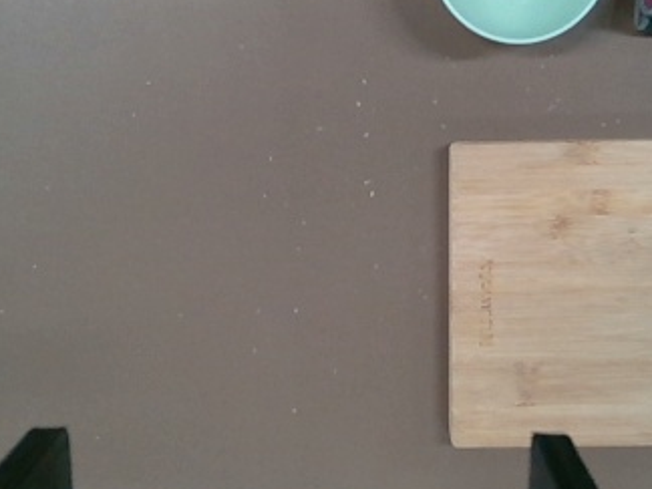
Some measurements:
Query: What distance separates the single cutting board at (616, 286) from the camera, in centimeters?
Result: 57.9 cm
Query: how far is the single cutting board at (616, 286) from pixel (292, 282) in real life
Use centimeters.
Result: 24.5 cm
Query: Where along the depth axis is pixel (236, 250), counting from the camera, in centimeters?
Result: 60.6 cm
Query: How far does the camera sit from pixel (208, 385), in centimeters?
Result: 63.5 cm
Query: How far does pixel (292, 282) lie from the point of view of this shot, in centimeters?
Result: 60.9 cm
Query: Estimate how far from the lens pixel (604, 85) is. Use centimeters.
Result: 55.8 cm
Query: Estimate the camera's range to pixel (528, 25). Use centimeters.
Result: 52.1 cm
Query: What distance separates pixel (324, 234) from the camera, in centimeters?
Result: 59.9 cm
